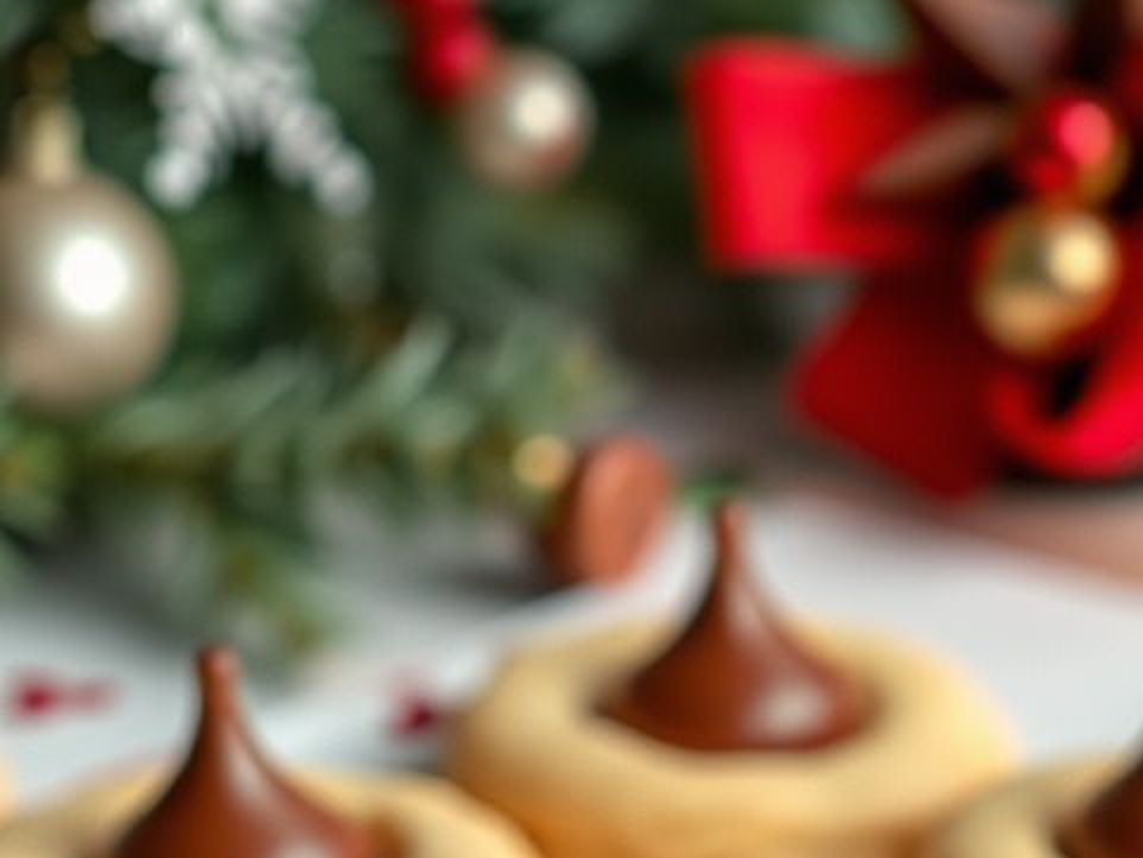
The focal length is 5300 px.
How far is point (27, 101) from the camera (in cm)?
58.7
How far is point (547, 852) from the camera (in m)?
0.53
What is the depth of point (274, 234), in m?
0.61
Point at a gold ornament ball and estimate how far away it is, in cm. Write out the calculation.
Location: (1044, 276)
Edges: (989, 338), (1096, 215)
Apparent span = √((1096 − 989)² + (338 − 215)²) = 163 px
Physical span ≈ 1.9 cm
Distance from the camera = focal length × physical span ÷ apparent span = 5300 × 1.9 ÷ 163 = 61.8 cm
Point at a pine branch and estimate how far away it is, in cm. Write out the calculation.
Location: (302, 452)
Edges: (15, 559), (600, 360)
Apparent span = √((600 − 15)² + (559 − 360)²) = 618 px
Physical span ≈ 6.8 cm
Distance from the camera = focal length × physical span ÷ apparent span = 5300 × 6.8 ÷ 618 = 58.3 cm
